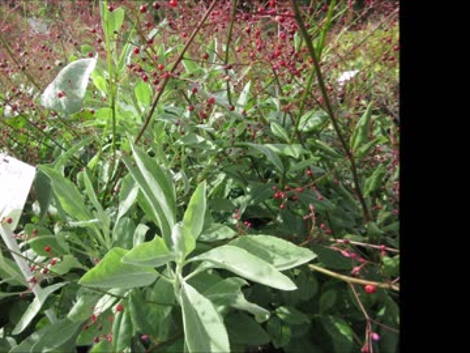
Prompt: Would you say the small white plant marker seen at <11, 207> or the thin branch seen at <353, 279> is farther from the camera? Reply in plain English.
Response: Farther: the small white plant marker

